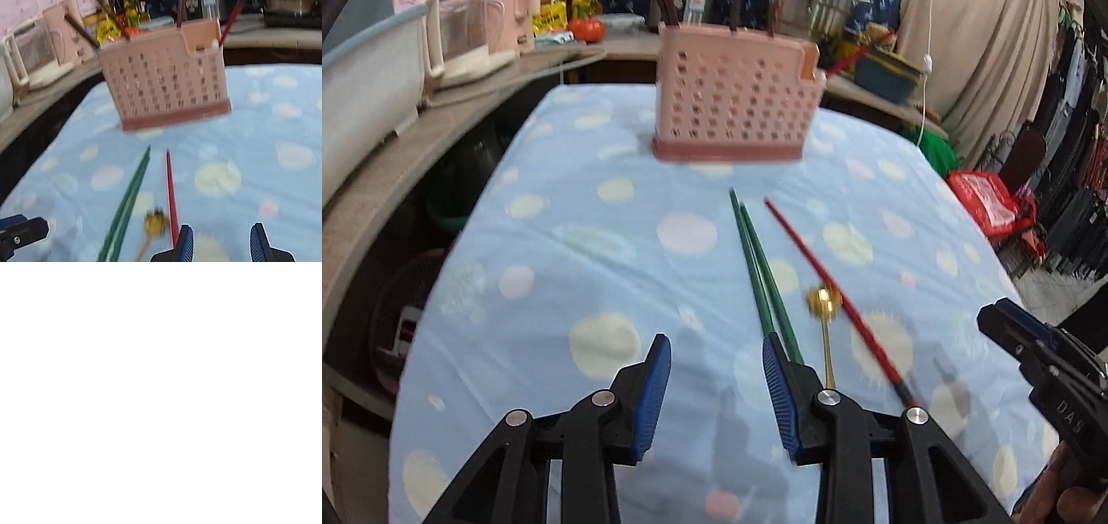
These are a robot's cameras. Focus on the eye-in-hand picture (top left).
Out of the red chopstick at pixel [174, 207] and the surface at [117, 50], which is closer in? the red chopstick at pixel [174, 207]
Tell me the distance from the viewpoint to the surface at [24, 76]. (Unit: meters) approximately 0.686 m
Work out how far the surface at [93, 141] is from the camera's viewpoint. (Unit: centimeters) approximately 43.2 cm
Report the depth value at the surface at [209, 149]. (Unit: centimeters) approximately 31.3 cm
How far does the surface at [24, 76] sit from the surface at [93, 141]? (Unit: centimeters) approximately 45.3 cm
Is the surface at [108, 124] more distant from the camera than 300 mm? yes
